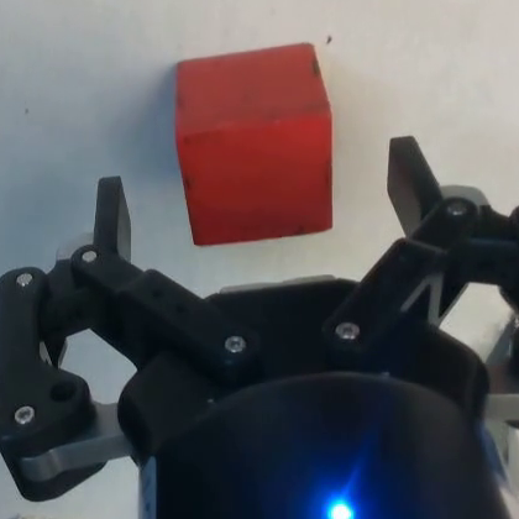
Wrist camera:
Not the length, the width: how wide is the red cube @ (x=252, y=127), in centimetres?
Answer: 4.7
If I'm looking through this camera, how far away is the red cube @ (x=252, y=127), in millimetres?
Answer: 233
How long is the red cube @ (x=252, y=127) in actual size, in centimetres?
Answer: 6.8
